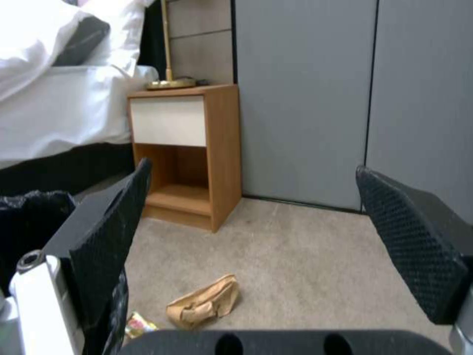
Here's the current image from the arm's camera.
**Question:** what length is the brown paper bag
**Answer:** Maybe 0.181 metres.

